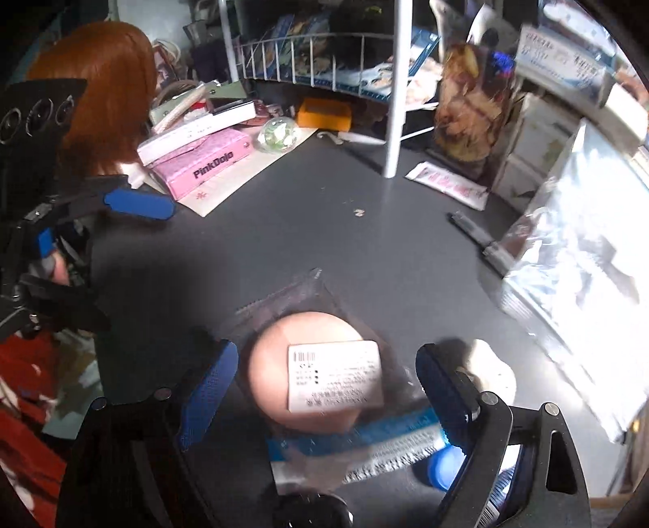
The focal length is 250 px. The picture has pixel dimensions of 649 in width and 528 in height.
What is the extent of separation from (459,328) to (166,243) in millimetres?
247

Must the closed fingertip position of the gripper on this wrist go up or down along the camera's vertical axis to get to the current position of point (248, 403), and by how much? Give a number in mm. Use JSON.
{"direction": "down", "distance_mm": 36}

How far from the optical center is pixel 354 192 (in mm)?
218

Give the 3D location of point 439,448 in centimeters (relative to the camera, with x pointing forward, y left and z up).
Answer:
(9.4, -5.8, -8.7)

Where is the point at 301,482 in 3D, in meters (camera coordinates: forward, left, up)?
(0.099, 0.012, -0.109)

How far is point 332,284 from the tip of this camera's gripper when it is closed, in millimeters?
48

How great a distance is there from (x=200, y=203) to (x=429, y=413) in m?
0.254

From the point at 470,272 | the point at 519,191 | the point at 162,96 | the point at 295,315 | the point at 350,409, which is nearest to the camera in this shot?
the point at 350,409

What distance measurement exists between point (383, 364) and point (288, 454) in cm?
7.4

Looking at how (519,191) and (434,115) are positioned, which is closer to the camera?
(519,191)

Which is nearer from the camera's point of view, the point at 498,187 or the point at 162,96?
the point at 498,187

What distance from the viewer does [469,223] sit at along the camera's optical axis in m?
0.187

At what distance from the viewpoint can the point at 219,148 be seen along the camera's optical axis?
229mm

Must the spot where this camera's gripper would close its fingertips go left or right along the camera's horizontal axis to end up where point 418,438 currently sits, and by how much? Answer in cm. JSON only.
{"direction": "right", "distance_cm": 4.6}

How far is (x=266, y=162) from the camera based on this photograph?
0.255 m

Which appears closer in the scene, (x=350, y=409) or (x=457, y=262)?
(x=350, y=409)

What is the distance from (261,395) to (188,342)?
0.228 feet

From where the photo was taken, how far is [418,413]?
0.360 ft

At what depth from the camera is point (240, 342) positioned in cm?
14.5

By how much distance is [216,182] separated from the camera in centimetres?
23.6

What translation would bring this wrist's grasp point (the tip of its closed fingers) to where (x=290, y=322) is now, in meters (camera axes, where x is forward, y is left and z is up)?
(0.002, 0.019, 0.012)

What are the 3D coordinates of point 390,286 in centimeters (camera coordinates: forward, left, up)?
(16.4, -4.5, -0.7)

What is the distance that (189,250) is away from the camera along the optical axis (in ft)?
0.618

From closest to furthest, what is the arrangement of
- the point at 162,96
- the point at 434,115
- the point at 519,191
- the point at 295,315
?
the point at 295,315
the point at 519,191
the point at 434,115
the point at 162,96

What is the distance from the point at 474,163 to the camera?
0.223m

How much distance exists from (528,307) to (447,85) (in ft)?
0.766

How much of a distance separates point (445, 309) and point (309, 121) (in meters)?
0.279
